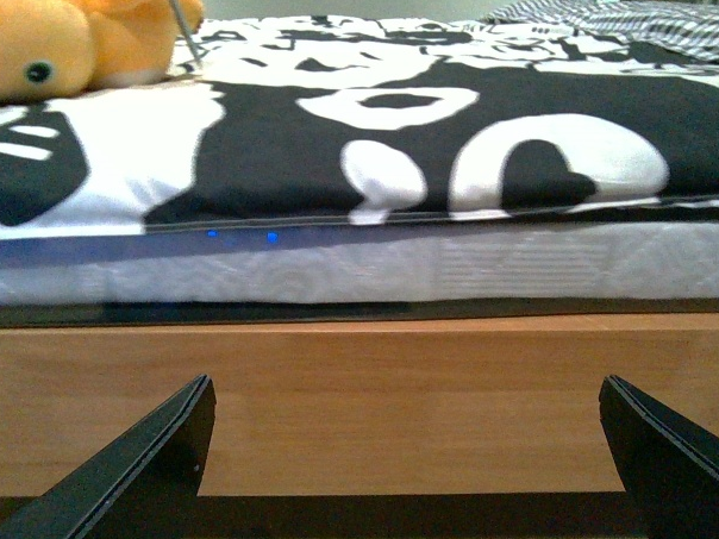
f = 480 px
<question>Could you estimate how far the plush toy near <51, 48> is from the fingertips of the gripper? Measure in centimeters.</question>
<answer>About 32.3 cm</answer>
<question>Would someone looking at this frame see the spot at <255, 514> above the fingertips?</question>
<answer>No</answer>
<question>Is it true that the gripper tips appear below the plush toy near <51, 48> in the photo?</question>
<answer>Yes</answer>
